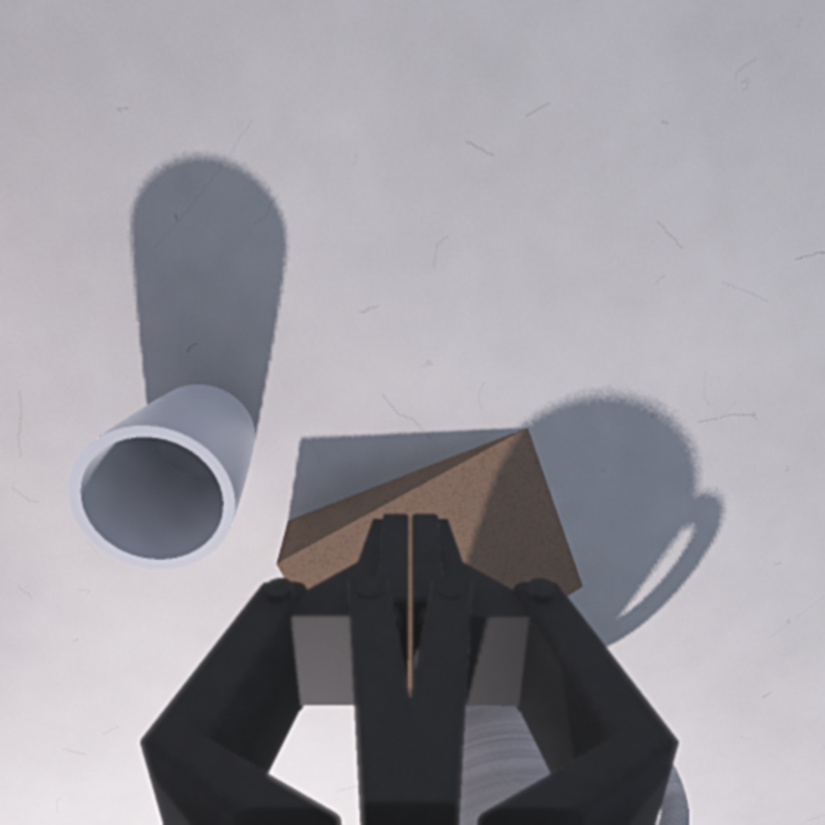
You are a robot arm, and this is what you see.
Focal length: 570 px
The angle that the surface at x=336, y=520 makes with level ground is 90 degrees.
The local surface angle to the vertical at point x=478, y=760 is 1 degree.
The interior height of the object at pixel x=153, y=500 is 5.1 cm.
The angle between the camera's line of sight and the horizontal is 70 degrees.
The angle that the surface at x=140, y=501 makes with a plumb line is 4 degrees.
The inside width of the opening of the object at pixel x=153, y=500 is 4.1 cm.
